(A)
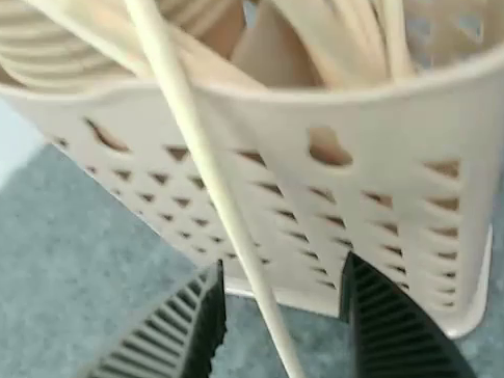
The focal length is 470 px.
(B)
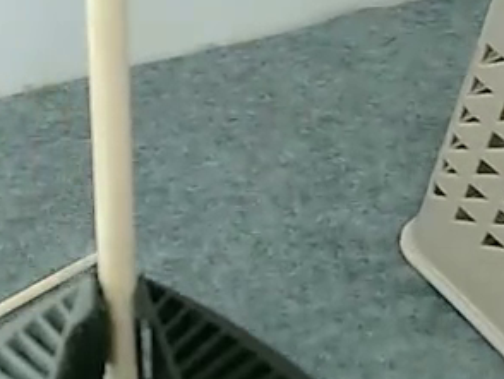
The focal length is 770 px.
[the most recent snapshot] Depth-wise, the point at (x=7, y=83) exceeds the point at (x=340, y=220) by 0.06 meters.
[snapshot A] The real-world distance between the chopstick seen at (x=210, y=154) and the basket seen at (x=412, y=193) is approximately 0.05 meters.
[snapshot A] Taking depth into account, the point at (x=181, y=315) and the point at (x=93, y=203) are 0.24 meters apart.
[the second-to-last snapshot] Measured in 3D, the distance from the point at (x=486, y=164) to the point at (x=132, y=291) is 0.21 meters.
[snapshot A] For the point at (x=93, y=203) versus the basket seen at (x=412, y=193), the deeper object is the point at (x=93, y=203).
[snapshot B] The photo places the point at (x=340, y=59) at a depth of 0.51 meters.
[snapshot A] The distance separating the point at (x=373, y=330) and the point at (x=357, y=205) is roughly 0.04 meters.
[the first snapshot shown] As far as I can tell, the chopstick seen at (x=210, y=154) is 0.11 meters from the camera.
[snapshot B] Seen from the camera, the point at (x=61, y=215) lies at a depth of 0.40 meters.
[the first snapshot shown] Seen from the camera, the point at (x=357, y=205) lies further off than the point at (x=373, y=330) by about 0.04 meters.
